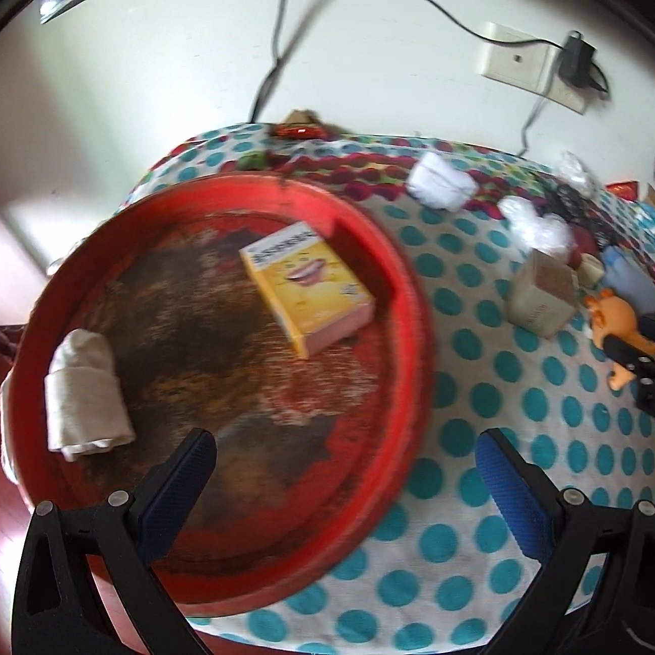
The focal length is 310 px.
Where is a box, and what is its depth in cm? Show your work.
Pixel: (320, 303)
Edge pixels: (270, 307), (343, 262)
Apparent span = √((343 - 270)² + (307 - 262)²) = 86 px
Actual span ≈ 5.5 cm
Depth = focal length × actual span / apparent span = 310 × 5.5 / 86 = 19.8 cm
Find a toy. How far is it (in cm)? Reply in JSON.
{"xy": [611, 315], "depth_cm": 18.1}
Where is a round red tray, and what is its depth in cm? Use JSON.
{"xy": [320, 440], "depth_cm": 17.4}
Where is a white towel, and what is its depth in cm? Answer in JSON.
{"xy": [88, 419], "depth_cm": 13.0}
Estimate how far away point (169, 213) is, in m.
0.249
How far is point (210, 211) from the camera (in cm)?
26.3
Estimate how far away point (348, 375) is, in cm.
19.3
